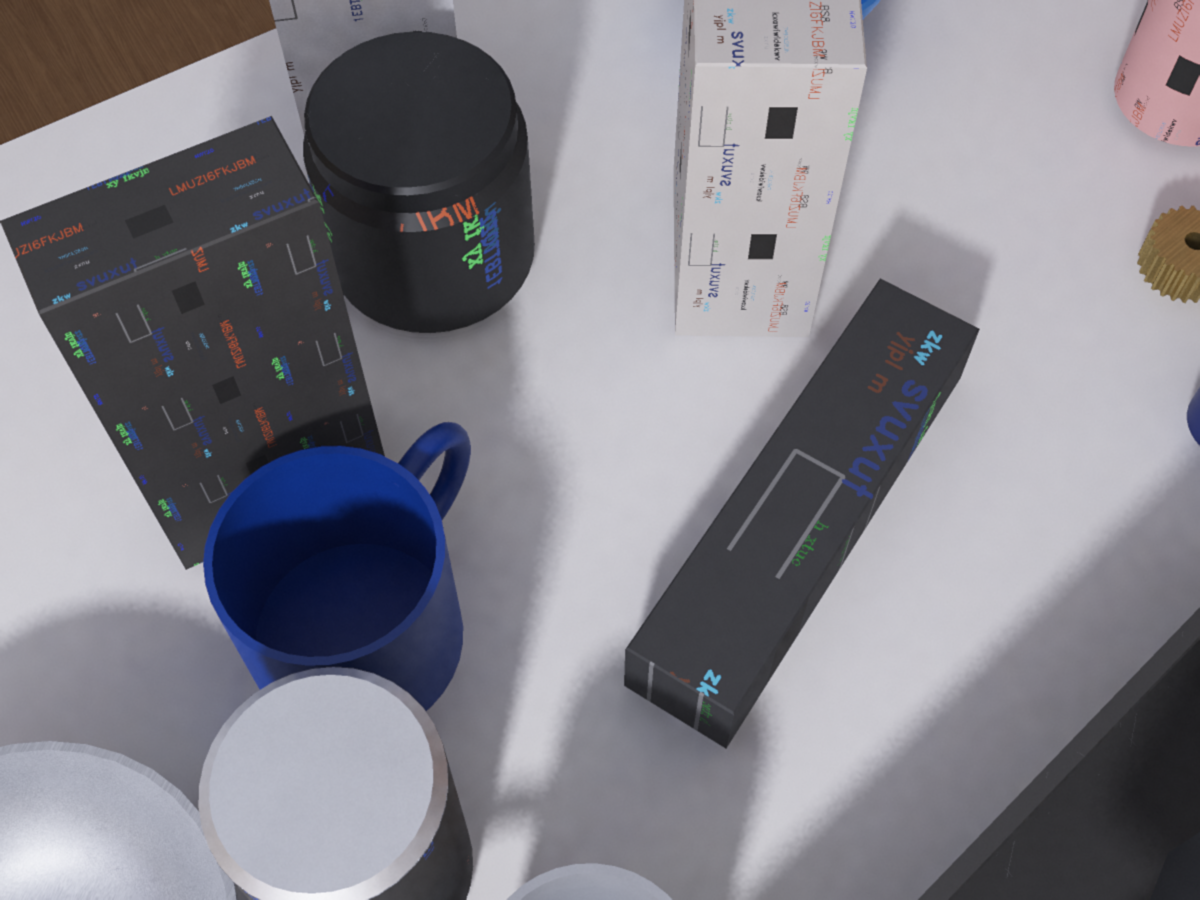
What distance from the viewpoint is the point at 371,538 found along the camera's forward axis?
1.982 ft

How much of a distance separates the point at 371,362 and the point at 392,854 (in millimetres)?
263

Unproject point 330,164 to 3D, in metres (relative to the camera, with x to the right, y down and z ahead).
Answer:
(-0.102, -0.108, 0.583)

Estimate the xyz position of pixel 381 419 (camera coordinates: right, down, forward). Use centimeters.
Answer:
(-9.1, -1.3, 64.1)

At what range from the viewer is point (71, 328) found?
0.460 meters

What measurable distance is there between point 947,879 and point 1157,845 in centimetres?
12.1

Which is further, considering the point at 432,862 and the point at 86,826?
the point at 86,826

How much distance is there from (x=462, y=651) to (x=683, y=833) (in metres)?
0.109

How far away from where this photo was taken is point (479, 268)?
625 millimetres

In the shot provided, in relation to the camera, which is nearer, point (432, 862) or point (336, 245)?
point (432, 862)

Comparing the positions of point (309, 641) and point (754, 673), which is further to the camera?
point (309, 641)

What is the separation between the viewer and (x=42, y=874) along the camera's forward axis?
544mm

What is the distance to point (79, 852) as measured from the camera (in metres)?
0.544

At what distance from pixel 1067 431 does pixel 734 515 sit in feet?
0.524

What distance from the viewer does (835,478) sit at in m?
0.583

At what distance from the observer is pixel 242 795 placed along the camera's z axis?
0.453 metres

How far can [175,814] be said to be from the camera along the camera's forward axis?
52.1 centimetres
